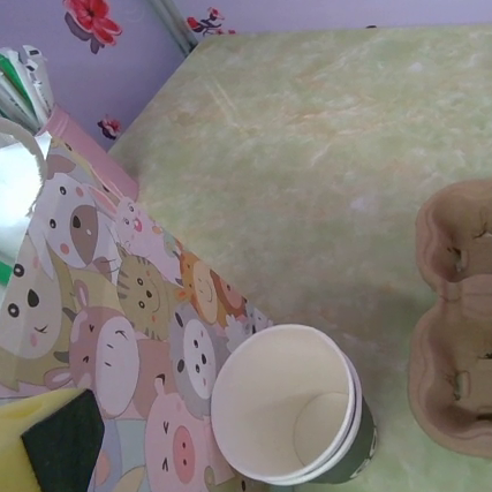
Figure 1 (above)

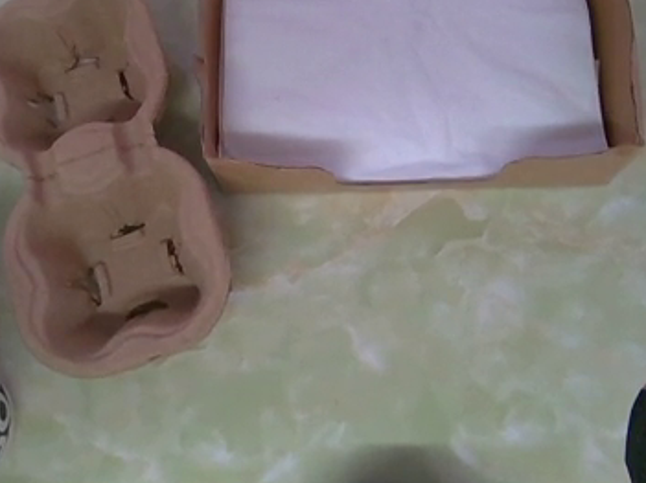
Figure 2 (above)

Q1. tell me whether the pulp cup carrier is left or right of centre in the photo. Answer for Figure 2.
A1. left

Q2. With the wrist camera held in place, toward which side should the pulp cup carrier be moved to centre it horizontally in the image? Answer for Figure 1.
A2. left

